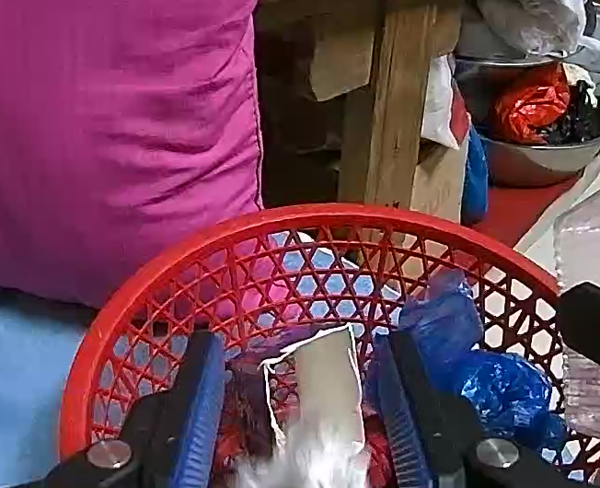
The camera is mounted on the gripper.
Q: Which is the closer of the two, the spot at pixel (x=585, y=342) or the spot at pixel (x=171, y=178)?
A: the spot at pixel (x=585, y=342)
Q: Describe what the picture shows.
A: A gripper reaches into a red lattice basket holding crumpled blue plastic and a pale rectangular piece, with a magenta cushion, a wooden frame and metal bowls behind it.
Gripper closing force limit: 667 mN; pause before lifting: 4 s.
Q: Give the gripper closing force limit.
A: 667 mN
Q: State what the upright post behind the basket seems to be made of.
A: The upright post seems to be made of wood.
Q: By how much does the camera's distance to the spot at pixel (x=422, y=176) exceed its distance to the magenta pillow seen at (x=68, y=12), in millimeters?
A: approx. 583 mm
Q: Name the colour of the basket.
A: Red
